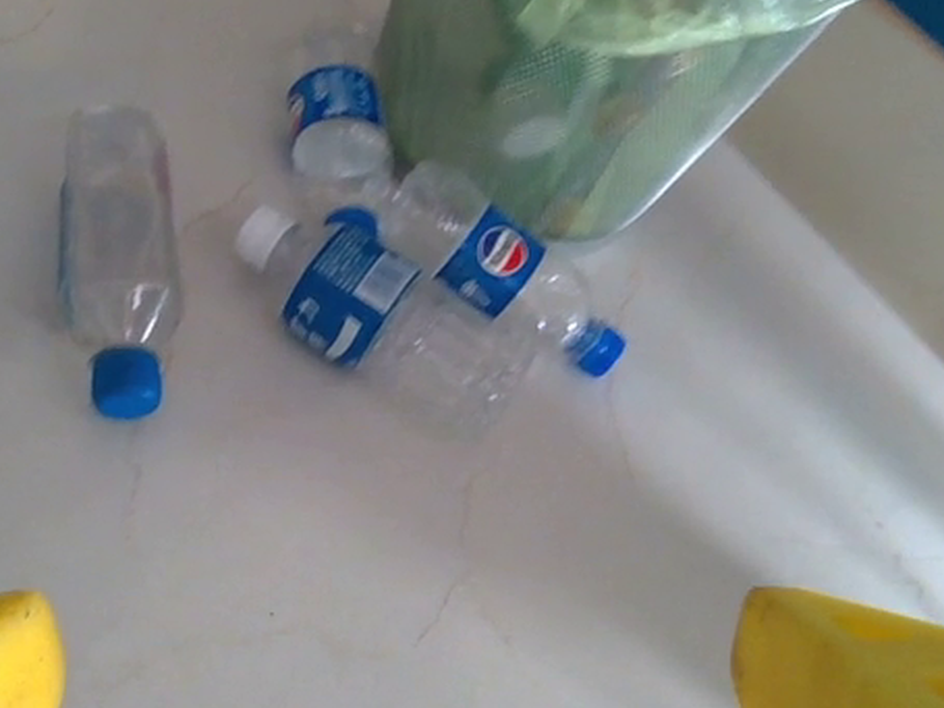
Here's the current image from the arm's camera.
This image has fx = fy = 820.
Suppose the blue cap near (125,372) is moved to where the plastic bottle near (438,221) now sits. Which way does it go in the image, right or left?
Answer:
right
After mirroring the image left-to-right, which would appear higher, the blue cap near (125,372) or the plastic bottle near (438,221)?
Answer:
the plastic bottle
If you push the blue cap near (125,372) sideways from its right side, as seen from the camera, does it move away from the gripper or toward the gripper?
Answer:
away from the gripper
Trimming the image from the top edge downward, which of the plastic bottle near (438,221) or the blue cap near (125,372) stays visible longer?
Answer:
the blue cap
